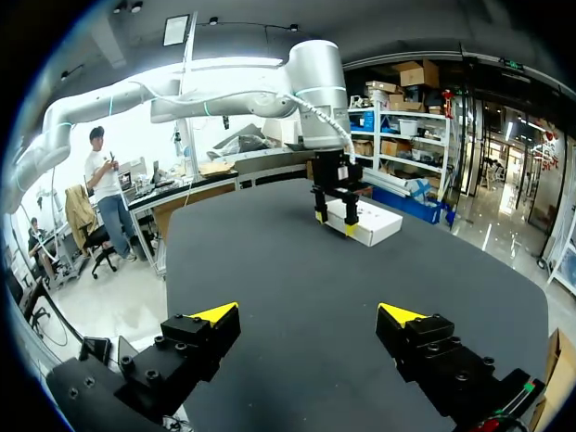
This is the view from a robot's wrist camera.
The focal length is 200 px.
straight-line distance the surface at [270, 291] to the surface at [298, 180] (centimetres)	80.4
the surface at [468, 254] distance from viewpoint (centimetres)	33.8
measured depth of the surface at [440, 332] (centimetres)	5.1
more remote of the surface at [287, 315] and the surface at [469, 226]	surface at [469, 226]
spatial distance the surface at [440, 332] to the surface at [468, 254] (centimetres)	50.0
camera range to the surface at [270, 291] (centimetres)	32.2
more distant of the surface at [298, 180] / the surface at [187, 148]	surface at [187, 148]
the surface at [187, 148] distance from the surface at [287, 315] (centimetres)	170.7
